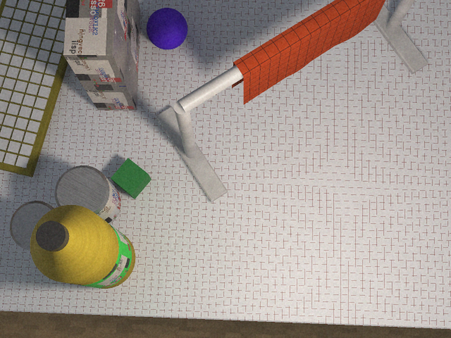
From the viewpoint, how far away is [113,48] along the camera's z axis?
2.558 feet

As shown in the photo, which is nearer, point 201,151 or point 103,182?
point 103,182

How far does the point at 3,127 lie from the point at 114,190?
211 millimetres

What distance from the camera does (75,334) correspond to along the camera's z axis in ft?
5.399

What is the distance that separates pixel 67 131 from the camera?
0.988m

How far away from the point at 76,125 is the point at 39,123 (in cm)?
5.6

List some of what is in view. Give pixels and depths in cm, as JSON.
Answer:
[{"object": "ball", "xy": [167, 28], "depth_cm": 96.0}, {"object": "bottle", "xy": [81, 248], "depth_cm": 68.2}]

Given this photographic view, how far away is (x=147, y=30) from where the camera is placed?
3.208ft

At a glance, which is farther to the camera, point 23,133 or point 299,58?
point 23,133

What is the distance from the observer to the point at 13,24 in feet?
3.306

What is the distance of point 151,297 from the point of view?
3.068 feet

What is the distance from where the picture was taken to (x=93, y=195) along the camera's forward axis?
85.6cm

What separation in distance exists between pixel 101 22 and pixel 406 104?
49.4cm

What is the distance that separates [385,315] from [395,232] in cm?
12.5

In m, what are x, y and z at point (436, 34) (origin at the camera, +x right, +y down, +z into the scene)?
(0.339, -0.217, 1.025)

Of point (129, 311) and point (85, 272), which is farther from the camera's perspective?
point (129, 311)

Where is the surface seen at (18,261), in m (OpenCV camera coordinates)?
(-0.307, 0.137, 0.946)

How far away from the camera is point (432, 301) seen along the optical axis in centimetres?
93.6
